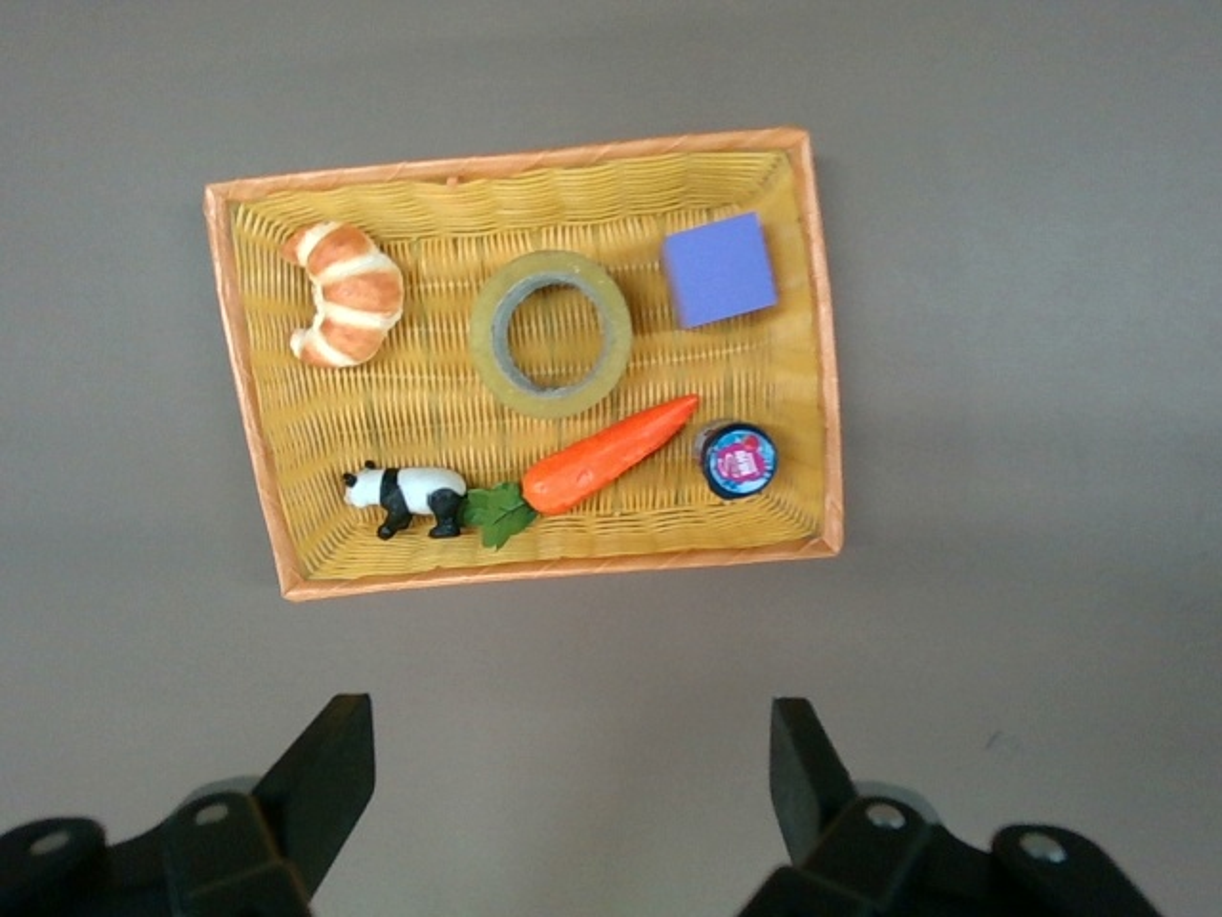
Give your best guess for how wide the tape is. Give it in cm. Use a full sentence. The tape has a width of 10.8 centimeters.
Give the depth of the croissant relative to the camera. Give it in cm. Use a full sentence. From the viewpoint of this photo, the croissant is 49.3 centimeters away.
How far is it from the tape at (531, 272) over to the croissant at (358, 281) in cm? Use a full sentence. As the crow flies, the tape at (531, 272) to the croissant at (358, 281) is 11.7 centimeters.
width of the basket in cm? Use a full sentence. To fit around the basket, the fingers should spread 27.7 centimeters.
Guess the length of the basket. Give it in cm. Use a full sentence. The estimated length of the basket is 39.5 centimeters.
